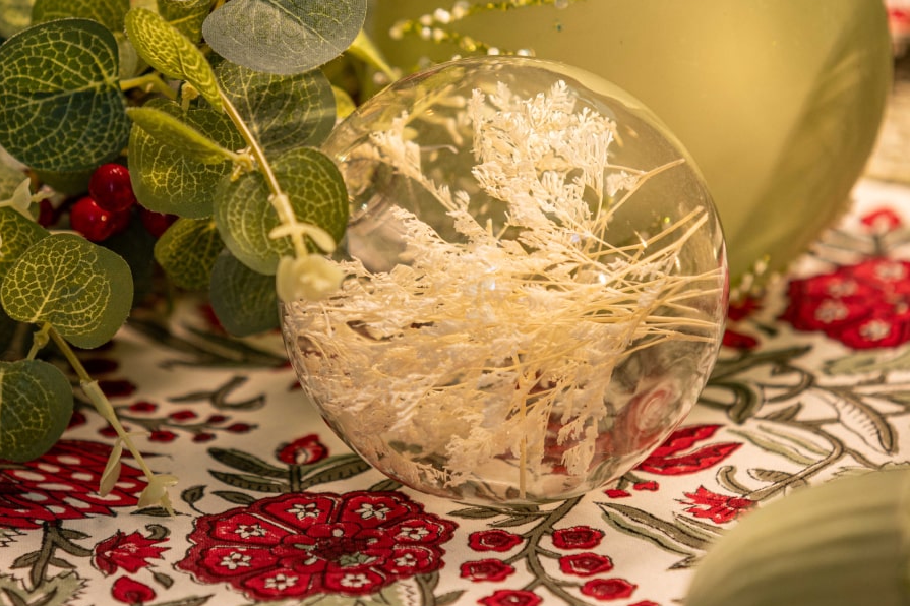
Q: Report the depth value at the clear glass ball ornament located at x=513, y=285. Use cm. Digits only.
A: 43
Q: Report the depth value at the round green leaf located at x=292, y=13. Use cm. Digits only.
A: 44
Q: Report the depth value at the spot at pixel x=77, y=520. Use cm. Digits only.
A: 46
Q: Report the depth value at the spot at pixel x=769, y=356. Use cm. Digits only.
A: 53
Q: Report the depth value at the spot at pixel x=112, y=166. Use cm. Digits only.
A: 47
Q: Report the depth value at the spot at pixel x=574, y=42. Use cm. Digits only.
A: 50
